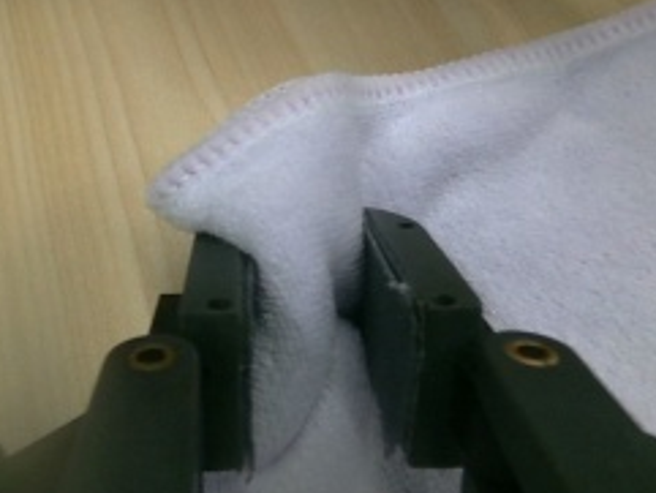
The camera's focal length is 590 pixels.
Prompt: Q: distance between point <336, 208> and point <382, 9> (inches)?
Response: 3.9 inches

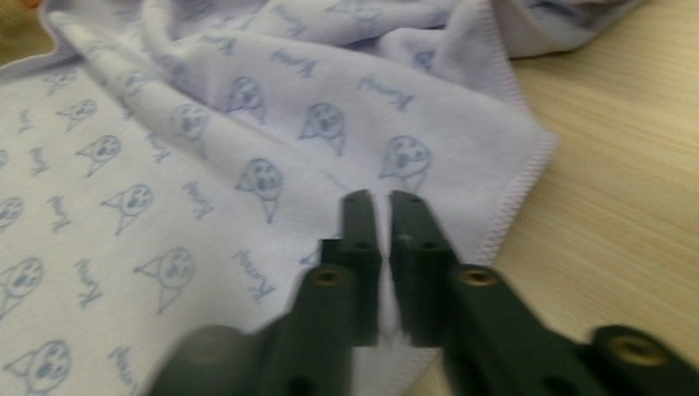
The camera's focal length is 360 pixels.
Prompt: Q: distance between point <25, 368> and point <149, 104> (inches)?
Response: 5.5 inches

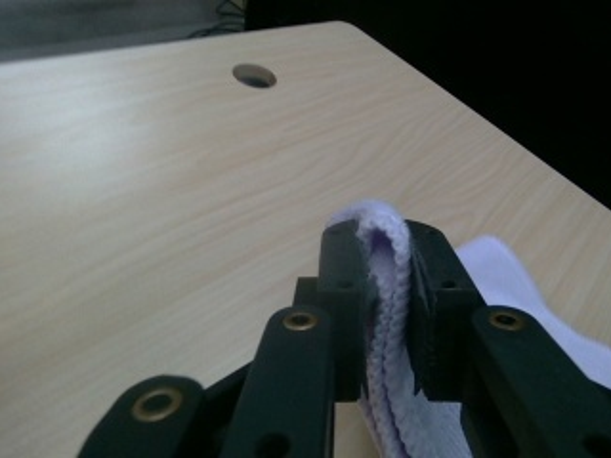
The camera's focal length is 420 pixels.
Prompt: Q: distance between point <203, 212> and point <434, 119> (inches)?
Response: 12.9 inches

